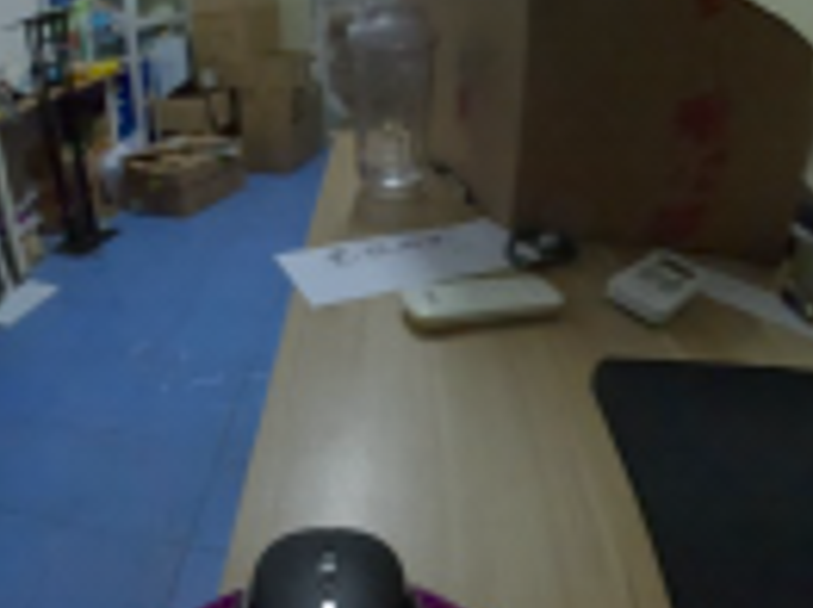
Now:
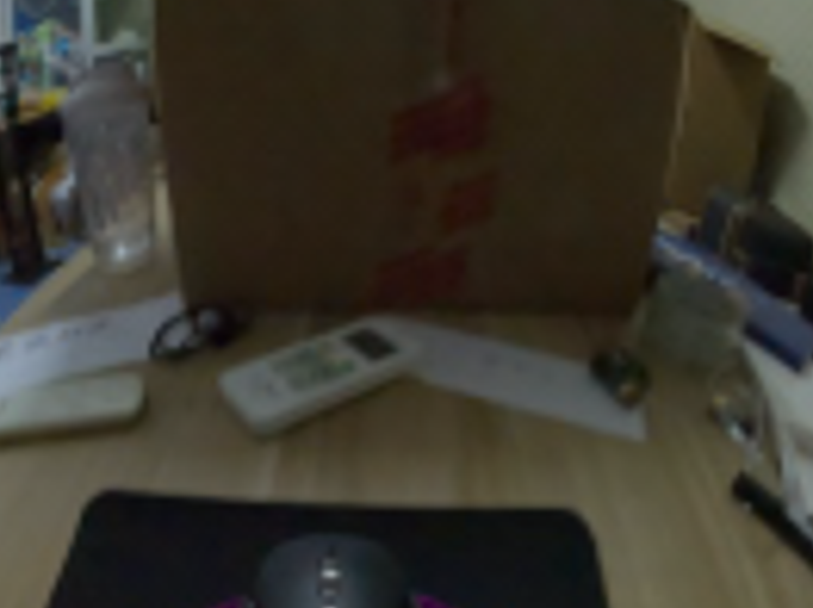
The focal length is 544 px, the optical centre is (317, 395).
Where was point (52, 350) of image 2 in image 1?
[402, 257]
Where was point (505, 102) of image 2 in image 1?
[735, 106]
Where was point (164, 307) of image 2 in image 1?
[485, 229]
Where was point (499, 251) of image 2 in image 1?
[721, 209]
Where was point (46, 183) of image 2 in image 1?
[94, 152]
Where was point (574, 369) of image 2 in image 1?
[774, 298]
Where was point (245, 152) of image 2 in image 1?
[586, 107]
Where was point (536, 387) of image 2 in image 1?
[764, 307]
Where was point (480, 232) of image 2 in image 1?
[714, 194]
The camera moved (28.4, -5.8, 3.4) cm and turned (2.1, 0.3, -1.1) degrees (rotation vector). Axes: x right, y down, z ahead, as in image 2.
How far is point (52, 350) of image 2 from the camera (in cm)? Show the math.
Match in image 1: (402, 257)
Lens distortion: too large to triangulate
Estimated depth ~ 40.0 cm
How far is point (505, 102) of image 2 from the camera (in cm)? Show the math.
Match in image 1: (735, 106)
Lens distortion: too large to triangulate
Estimated depth ~ 32.7 cm
